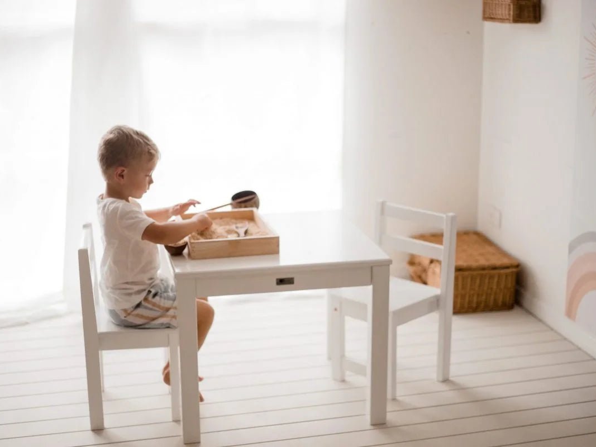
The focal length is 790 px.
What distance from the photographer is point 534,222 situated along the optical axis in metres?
3.47

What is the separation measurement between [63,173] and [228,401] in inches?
56.7

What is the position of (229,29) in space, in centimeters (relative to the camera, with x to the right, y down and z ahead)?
(-31, -87, 354)

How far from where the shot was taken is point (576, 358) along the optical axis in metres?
3.10

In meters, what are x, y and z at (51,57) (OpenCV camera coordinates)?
(-1.08, -0.73, 3.47)

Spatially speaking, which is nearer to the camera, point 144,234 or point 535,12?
point 144,234

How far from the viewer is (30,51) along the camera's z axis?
3.44m

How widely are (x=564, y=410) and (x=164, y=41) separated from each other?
2.23 meters

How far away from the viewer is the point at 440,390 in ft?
9.34

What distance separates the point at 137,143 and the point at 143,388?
962 mm

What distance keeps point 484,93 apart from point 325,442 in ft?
6.65

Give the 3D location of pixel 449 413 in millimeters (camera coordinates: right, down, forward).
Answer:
(510, 641, 2678)

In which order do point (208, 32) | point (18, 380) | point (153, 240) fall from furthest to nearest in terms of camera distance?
point (208, 32) → point (18, 380) → point (153, 240)

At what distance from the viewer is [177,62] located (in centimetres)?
354

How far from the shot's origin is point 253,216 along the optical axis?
9.01 ft

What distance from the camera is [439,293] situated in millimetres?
2848

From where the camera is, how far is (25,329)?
3.47 meters

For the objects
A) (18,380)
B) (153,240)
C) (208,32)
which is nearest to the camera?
(153,240)

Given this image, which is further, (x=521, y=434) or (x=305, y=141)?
(x=305, y=141)

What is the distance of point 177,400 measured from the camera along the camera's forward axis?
2.64 metres

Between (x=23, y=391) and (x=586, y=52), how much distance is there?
2.43 meters

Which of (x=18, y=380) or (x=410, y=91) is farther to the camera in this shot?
(x=410, y=91)

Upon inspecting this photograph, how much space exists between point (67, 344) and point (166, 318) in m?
0.96
